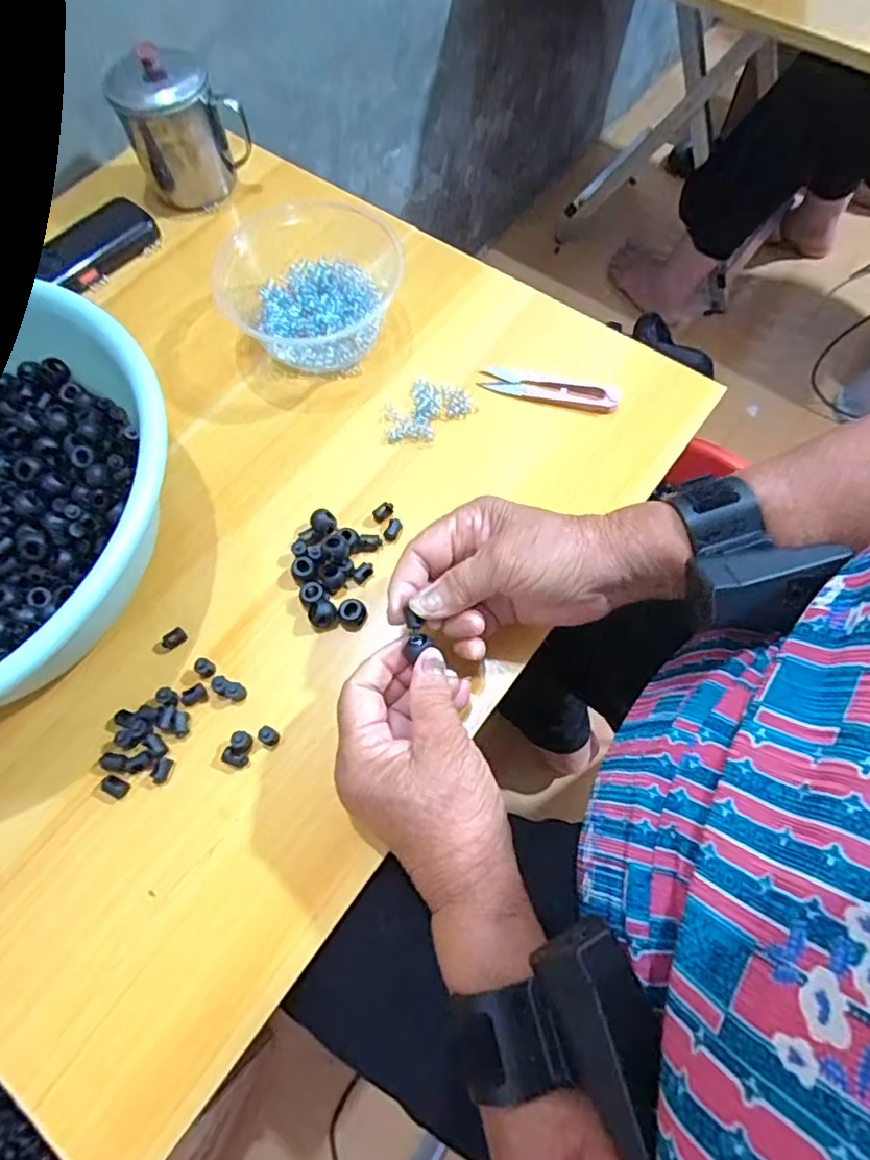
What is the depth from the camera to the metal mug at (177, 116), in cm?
50.2
